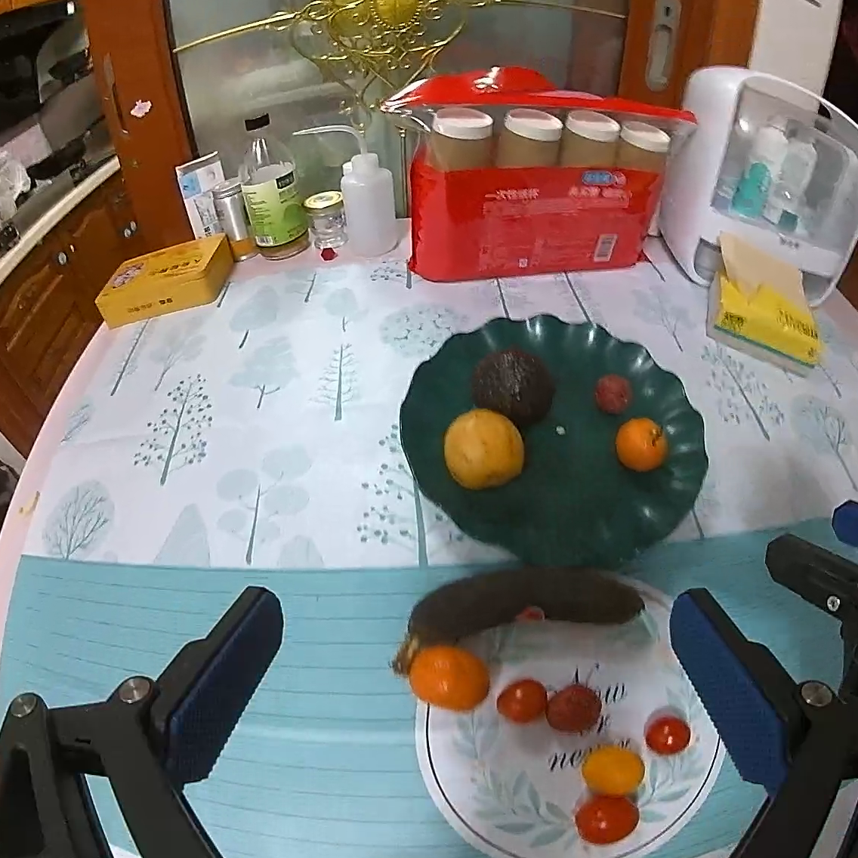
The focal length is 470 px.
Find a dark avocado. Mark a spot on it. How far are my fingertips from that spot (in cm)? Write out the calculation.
Where the fingertips would meet: pixel (470, 581), depth ≈ 13.1 cm
Dark avocado: pixel (512, 387), depth ≈ 32.7 cm
Ahead = object depth − fingertip depth = 32.7 − 13.1 = 19.6 cm
Right of the fingertips ≈ 3.0 cm
Down from the fingertips ≈ -8.6 cm
Distance = √(ahead² + right² + down²) = √(19.6² + 3.0² + (-8.6)²) = 21.6 cm
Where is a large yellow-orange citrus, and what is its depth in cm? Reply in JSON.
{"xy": [483, 449], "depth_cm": 30.3}
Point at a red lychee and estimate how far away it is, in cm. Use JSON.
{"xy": [612, 393], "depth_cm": 36.0}
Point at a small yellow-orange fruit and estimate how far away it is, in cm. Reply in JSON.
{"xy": [614, 770], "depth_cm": 20.7}
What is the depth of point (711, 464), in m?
0.359
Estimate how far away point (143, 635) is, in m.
0.261
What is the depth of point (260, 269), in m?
0.522
